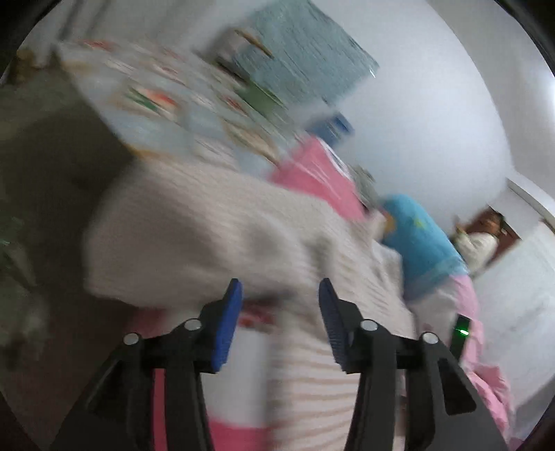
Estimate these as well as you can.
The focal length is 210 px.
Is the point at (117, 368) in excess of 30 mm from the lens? Yes
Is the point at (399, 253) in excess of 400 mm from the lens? Yes
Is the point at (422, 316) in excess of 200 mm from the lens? Yes
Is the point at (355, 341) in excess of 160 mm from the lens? No
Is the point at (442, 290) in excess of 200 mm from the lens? Yes
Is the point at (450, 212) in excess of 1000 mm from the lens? Yes
